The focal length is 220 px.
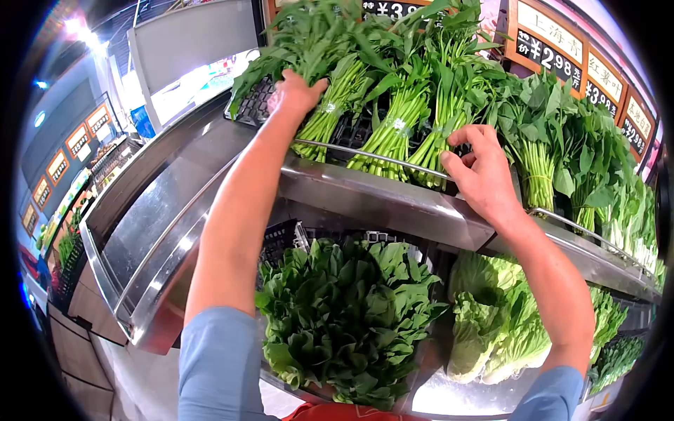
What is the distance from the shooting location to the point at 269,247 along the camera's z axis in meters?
0.55

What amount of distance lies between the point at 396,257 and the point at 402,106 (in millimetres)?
331

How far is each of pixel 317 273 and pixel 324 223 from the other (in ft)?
0.85

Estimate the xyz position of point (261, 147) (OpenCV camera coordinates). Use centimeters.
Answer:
(-10.1, -7.8, 23.9)

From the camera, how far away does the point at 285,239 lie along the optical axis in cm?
56.0

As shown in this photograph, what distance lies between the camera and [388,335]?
359mm

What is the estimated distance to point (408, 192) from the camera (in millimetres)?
281

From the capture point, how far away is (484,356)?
32.6 centimetres

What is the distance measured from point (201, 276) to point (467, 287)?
54.1 cm

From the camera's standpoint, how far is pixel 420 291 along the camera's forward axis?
43.0 cm

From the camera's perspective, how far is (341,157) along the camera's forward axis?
0.38 m

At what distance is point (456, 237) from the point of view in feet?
0.94

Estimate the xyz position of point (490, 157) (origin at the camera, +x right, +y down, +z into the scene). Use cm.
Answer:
(16.0, -6.1, 19.3)

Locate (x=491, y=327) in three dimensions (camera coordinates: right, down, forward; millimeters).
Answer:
(304, 239, 322)

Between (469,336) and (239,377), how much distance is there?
44.1 centimetres

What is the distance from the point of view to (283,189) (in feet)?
1.23

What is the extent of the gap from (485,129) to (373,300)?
0.37 metres
